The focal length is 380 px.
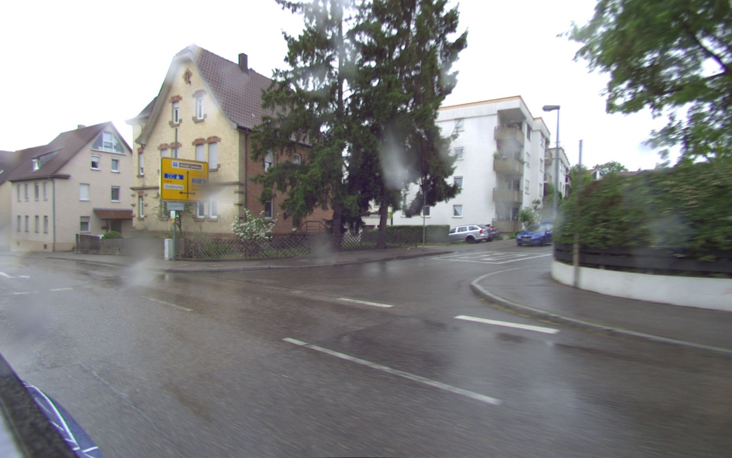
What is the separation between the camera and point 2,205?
4138 cm

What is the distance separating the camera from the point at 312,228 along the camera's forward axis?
93.6ft

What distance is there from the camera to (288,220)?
26.1 meters

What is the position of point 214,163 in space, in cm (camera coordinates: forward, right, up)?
(2361, -904, 384)

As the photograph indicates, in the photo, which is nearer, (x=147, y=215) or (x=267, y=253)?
(x=267, y=253)

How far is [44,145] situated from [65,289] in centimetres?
4762

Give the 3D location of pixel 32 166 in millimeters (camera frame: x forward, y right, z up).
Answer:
(38249, -32929, 5982)

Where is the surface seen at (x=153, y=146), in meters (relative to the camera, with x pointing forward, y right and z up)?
(26.66, -14.52, 5.54)

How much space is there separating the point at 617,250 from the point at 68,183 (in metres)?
42.5

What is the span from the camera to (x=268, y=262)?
16872 mm

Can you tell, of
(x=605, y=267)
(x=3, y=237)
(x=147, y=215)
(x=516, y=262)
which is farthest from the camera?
(x=3, y=237)

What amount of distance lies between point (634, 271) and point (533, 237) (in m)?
19.7

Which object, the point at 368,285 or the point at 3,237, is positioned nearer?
the point at 368,285

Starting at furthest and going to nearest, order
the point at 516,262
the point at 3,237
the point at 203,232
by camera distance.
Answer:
the point at 3,237 → the point at 203,232 → the point at 516,262

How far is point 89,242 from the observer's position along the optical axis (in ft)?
95.4

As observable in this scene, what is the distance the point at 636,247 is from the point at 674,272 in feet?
2.23

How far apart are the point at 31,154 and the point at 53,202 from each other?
16.8 m

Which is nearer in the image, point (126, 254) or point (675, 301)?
point (675, 301)

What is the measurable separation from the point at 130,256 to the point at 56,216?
17.2 metres

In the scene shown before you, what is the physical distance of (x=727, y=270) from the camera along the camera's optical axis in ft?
19.0

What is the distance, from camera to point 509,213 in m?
41.0

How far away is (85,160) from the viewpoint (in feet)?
119

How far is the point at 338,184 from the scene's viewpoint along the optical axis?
53.2ft
